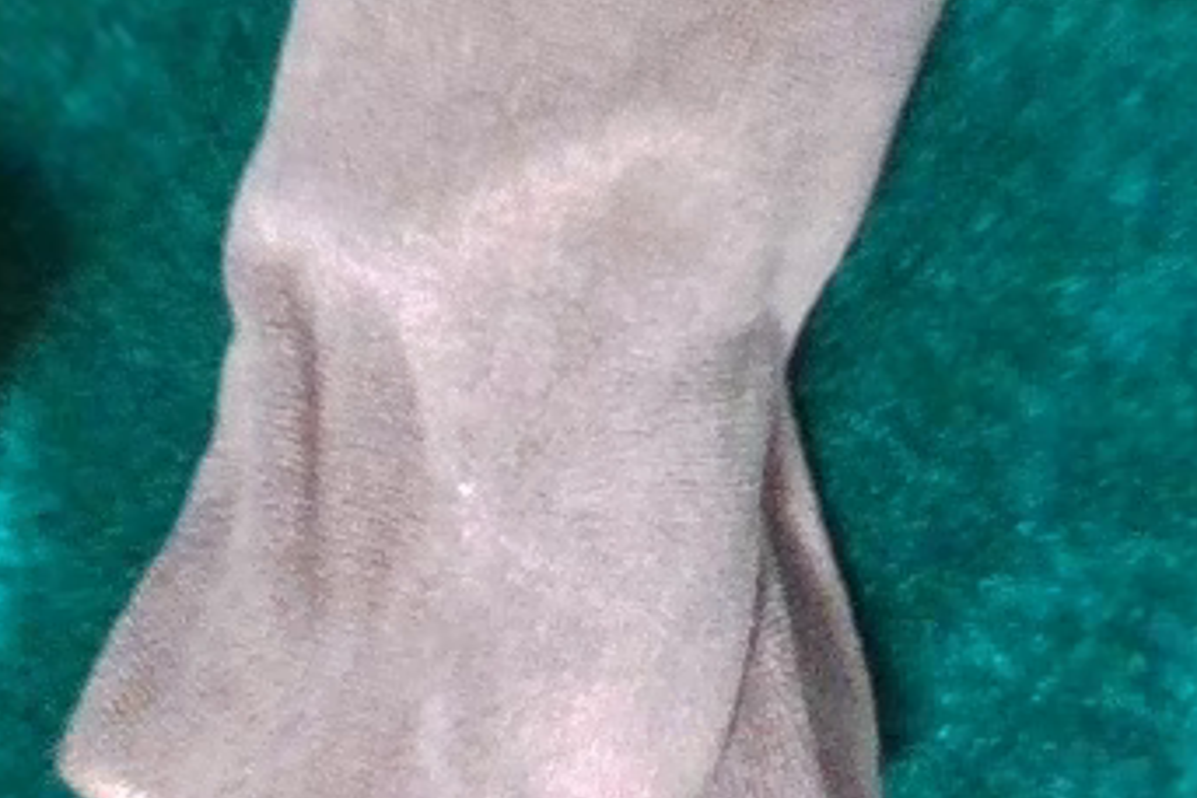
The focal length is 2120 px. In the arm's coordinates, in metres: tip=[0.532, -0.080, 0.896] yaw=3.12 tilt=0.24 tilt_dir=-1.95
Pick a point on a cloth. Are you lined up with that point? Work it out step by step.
Cloth: pixel (484, 659)
Spot straight below the gripper: (543, 176)
Offset right in the picture ≈ -0.009 m
Offset up in the picture ≈ -0.064 m
Picture right, in the arm's axes = (cos(yaw), sin(yaw)) = (cos(3.12), sin(3.12)) = (-1.000, 0.022)
Picture up, in the arm's axes = (-sin(yaw), cos(yaw)) = (-0.022, -1.000)
Move = offset right * picture right + offset up * picture up = -0.009 * (-1.000, 0.022) + (-0.064) * (-0.022, -1.000) = (0.010, 0.064) m
New position = tip + move = (0.532, -0.080) + (0.010, 0.064) = (0.542, -0.016) m
Length of the move = sqrt(0.010^2 + 0.064^2) = 0.065 m
Lined up (within 0.02 m)? 0.065 >= 0.02, so no
